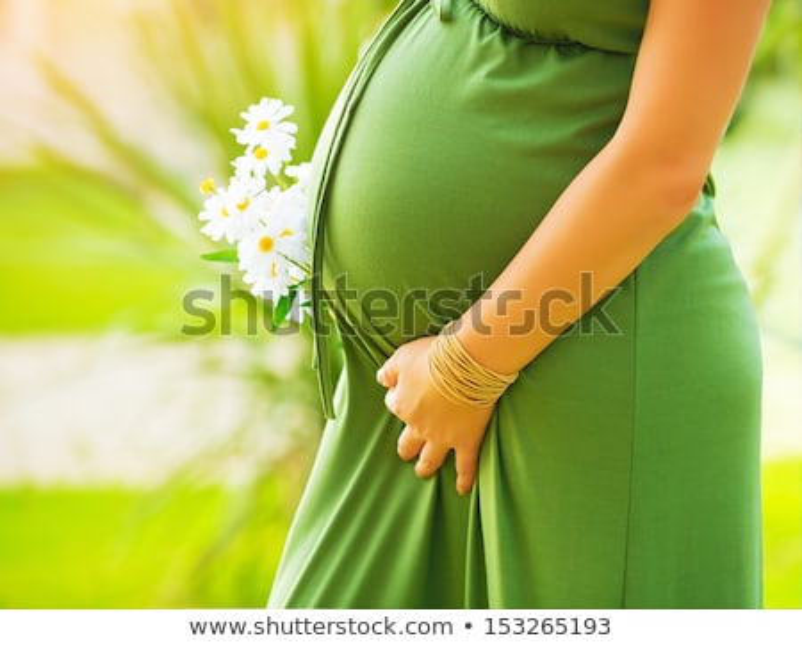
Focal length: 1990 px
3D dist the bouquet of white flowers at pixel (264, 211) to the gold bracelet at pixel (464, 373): 0.29 meters
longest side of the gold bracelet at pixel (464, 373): 0.07 meters
